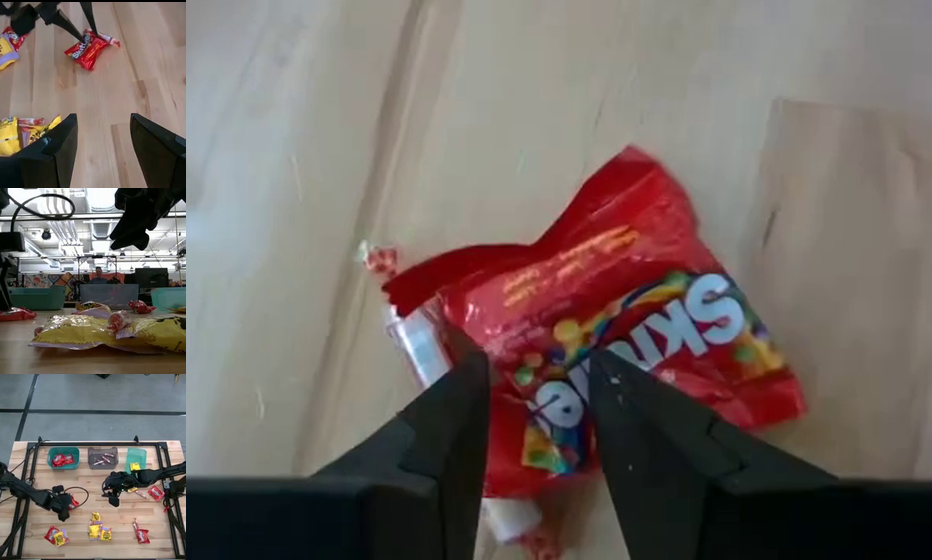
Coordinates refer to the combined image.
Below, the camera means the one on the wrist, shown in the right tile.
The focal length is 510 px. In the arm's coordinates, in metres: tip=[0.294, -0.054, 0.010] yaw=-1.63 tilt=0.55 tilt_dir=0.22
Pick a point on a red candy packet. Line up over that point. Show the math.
Red candy packet: pixel (646, 350)
Spot straight below the gripper: (541, 372)
Gap right in the picture: about 0.023 m
Gap up in the picture: about 0.005 m
Picture right, in the arm's axes = (cos(yaw), sin(yaw)) = (cos(-1.63), sin(-1.63)) = (-0.059, -0.998)
Picture up, in the arm's axes = (-sin(yaw), cos(yaw)) = (0.998, -0.059)
Move = gap right * picture right + gap up * picture up = 0.023 * (-0.059, -0.998) + 0.005 * (0.998, -0.059) = (0.004, -0.023) m
Goal = tip + move = (0.294, -0.054) + (0.004, -0.023) = (0.298, -0.077) m
Length of the move = sqrt(0.004^2 + (-0.023)^2) = 0.023 m
Already lined up (within 0.02 m)? 0.023 >= 0.02, so no
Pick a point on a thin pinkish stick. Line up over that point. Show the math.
Thin pinkish stick: pixel (421, 343)
Spot straight below the gripper: (541, 372)
Gap right in the picture: about -0.029 m
Gap up in the picture: about 0.007 m
Picture right, in the arm's axes = (cos(yaw), sin(yaw)) = (cos(-1.63), sin(-1.63)) = (-0.059, -0.998)
Picture up, in the arm's axes = (-sin(yaw), cos(yaw)) = (0.998, -0.059)
Move = gap right * picture right + gap up * picture up = -0.029 * (-0.059, -0.998) + 0.007 * (0.998, -0.059) = (0.009, 0.029) m
Goal = tip + move = (0.294, -0.054) + (0.009, 0.029) = (0.303, -0.025) m
Length of the move = sqrt(0.009^2 + 0.029^2) = 0.030 m
Already lined up (within 0.02 m)? 0.030 >= 0.02, so no
